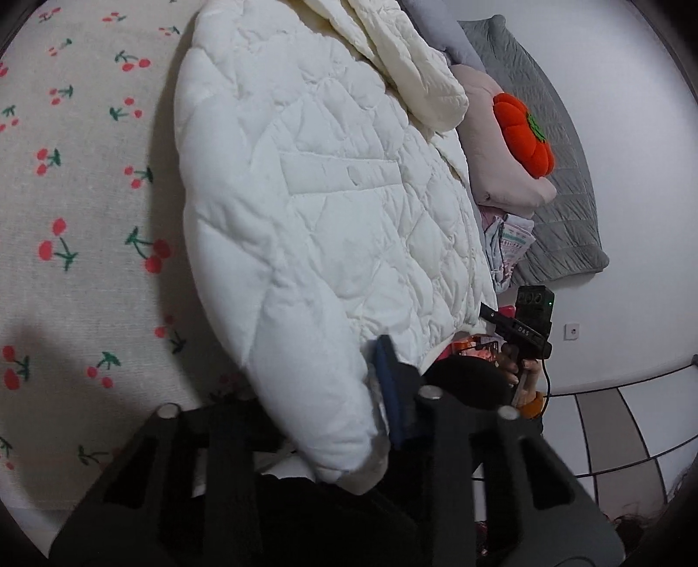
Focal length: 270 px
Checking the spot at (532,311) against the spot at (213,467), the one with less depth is the spot at (213,467).
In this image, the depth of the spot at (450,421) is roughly three inches.
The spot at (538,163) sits twenty-seven inches from the camera.
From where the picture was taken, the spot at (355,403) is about three inches away.
